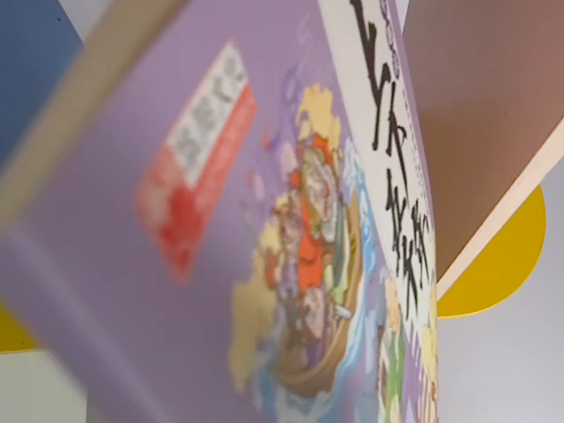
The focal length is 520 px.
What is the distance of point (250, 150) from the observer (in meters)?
0.063

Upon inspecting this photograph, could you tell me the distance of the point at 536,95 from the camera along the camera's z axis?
193 millimetres

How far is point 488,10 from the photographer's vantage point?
0.241m

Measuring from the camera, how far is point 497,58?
9.13 inches

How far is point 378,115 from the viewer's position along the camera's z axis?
12.2cm

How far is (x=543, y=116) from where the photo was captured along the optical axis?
0.188 m

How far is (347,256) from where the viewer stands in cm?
9.4

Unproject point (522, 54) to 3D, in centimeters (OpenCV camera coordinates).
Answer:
(9.7, -5.8, 20.6)

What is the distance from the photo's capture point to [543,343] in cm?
74.8

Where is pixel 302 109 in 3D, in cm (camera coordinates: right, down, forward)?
(0.4, -1.4, 7.9)

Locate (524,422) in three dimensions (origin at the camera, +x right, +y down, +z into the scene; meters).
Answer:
(0.362, 0.293, 0.708)

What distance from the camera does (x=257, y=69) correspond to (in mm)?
66
